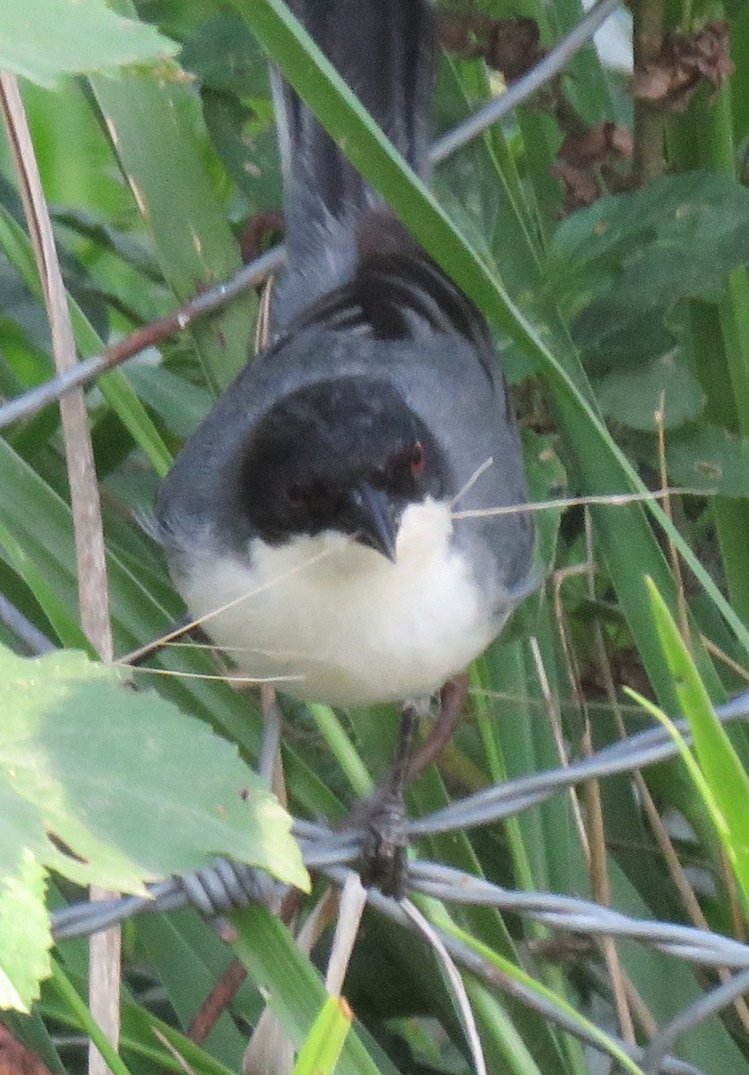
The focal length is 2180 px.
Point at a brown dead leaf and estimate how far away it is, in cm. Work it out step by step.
Location: (684, 66)
Opposite edges: (637, 98), (727, 38)
Span in the image = sqrt((727 - 637)^2 + (98 - 38)^2) = 108 px
Physical span ≈ 1.4 cm
Depth = focal length * physical span / span in the image = 2180 * 1.4 / 108 = 28.3 cm
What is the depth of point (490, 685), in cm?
29.1
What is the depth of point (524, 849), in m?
0.275
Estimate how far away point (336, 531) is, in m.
0.261
